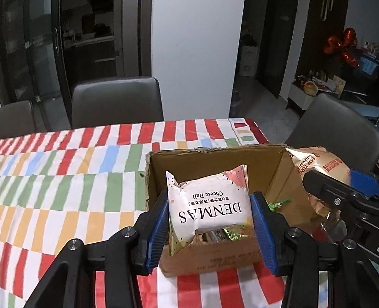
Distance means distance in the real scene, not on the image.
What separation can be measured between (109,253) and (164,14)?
4.202ft

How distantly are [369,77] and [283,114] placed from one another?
180.6 centimetres

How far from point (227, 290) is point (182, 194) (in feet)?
0.84

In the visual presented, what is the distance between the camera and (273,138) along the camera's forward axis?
5.919 feet

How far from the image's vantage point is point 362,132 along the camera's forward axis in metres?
0.47

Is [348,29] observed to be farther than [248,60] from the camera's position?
No

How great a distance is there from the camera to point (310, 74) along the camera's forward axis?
192.5 cm

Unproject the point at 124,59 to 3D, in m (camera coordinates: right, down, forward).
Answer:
(-0.534, -0.735, 1.332)

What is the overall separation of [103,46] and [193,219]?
134.12 inches

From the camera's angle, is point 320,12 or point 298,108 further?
point 298,108

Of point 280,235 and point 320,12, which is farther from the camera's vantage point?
point 320,12

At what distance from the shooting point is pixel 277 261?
62 millimetres

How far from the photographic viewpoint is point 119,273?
0.183 ft

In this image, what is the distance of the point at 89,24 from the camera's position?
101.34 inches

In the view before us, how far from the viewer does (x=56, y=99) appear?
4.534ft

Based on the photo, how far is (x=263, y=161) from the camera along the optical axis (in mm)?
313

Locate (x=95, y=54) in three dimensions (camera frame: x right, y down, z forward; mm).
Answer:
(-1633, -1635, 2666)
